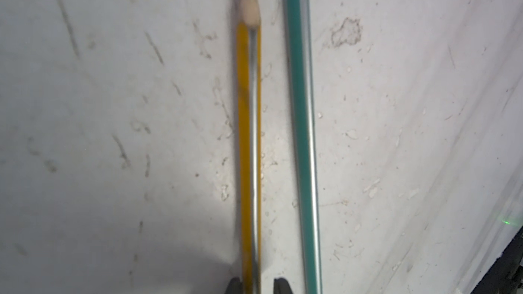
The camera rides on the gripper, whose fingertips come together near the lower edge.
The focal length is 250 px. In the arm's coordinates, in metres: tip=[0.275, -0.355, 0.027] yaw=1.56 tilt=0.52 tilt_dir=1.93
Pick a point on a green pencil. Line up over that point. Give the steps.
Green pencil: at (302, 123)
Going straight down, the gripper lands at: (263, 292)
Offset right in the image ≈ 0.017 m
Offset up in the image ≈ 0.058 m
Image right, in the arm's axes = (cos(yaw), sin(yaw)) = (cos(1.56), sin(1.56)) = (0.011, 1.000)
Image up, in the arm's axes = (-sin(yaw), cos(yaw)) = (-1.000, 0.011)
Move = offset right · image right + offset up · image up = 0.017 · (0.011, 1.000) + 0.058 · (-1.000, 0.011) = (-0.058, 0.018) m
Goal = tip + move = (0.275, -0.355) + (-0.058, 0.018) = (0.217, -0.337) m
Distance to move = √((-0.058)² + 0.018²) = 0.061 m
Already lined up (within 0.02 m)? 0.061 ≥ 0.02, so no
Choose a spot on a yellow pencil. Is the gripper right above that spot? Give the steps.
Yellow pencil: at (249, 143)
Going straight down, the gripper lands at: (263, 292)
Offset right in the image ≈ -0.003 m
Offset up in the image ≈ 0.054 m
Image right, in the arm's axes = (cos(yaw), sin(yaw)) = (cos(1.56), sin(1.56)) = (0.011, 1.000)
Image up, in the arm's axes = (-sin(yaw), cos(yaw)) = (-1.000, 0.011)
Move = offset right · image right + offset up · image up = -0.003 · (0.011, 1.000) + 0.054 · (-1.000, 0.011) = (-0.054, -0.002) m
Goal = tip + move = (0.275, -0.355) + (-0.054, -0.002) = (0.221, -0.357) m
Distance to move = √((-0.054)² + (-0.002)²) = 0.054 m
Lined up (within 0.02 m)? 0.054 ≥ 0.02, so no
